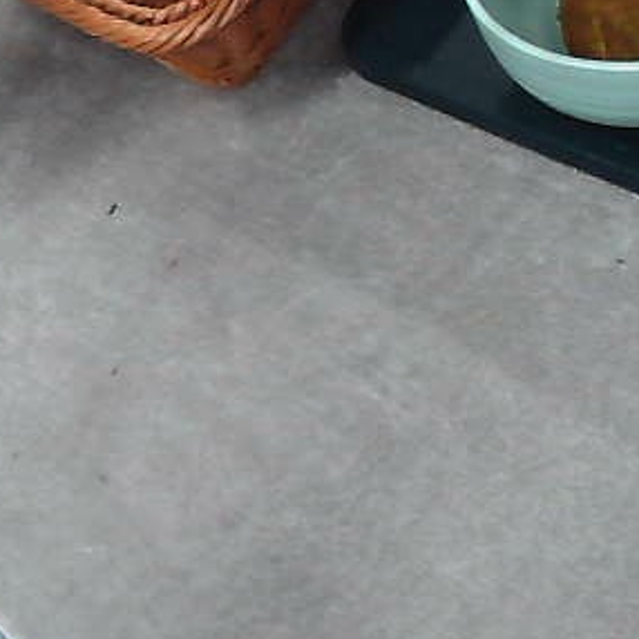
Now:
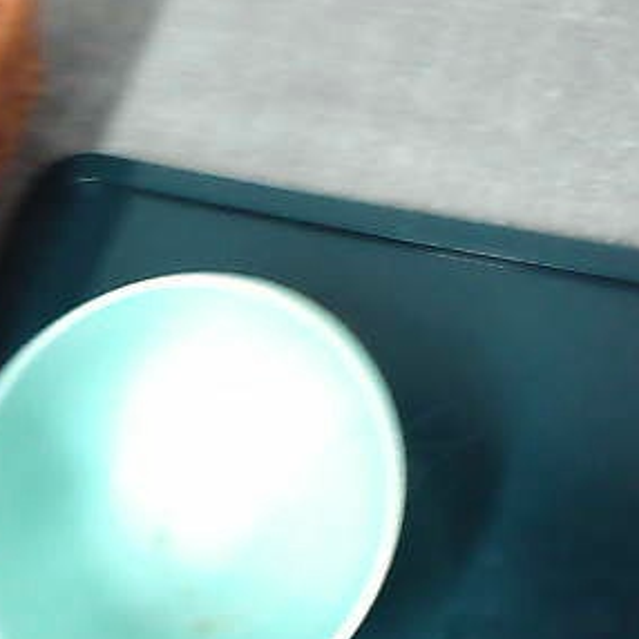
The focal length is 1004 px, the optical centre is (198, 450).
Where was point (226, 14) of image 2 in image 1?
out of view
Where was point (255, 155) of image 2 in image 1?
out of view
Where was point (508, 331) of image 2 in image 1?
out of view
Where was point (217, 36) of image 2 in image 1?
out of view
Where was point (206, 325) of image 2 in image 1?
out of view
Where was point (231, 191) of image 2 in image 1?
out of view
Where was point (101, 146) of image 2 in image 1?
out of view
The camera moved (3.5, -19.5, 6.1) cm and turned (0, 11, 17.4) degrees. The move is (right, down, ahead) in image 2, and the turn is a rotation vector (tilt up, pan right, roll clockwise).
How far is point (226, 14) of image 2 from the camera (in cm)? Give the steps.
Same point in image 1: out of view, so can't triangulate
Depth ≈ 36.5 cm
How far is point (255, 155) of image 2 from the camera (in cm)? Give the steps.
Same point in image 1: out of view, so can't triangulate
Depth ≈ 34.5 cm
